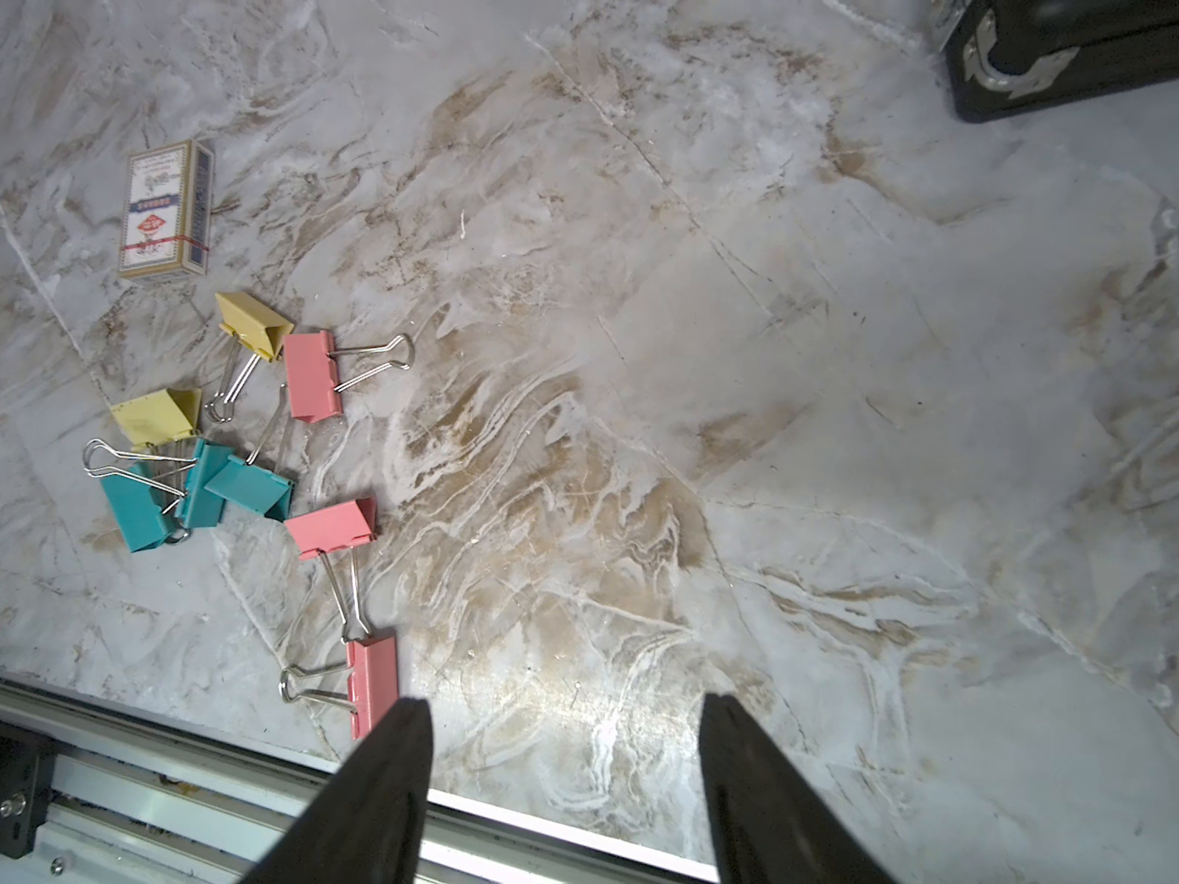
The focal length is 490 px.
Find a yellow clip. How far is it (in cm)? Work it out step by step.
Position in the image: (261, 329)
Edges: (217, 301), (282, 343)
Apparent size = sqrt((282 - 217)^2 + (343 - 301)^2) = 77 px
Physical size: about 5.3 cm
Distance from the camera = focal length * physical size / apparent size = 490 * 5.3 / 77 = 33.7 cm
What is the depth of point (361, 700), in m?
0.276
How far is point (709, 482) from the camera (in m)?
0.251
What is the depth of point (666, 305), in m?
0.266
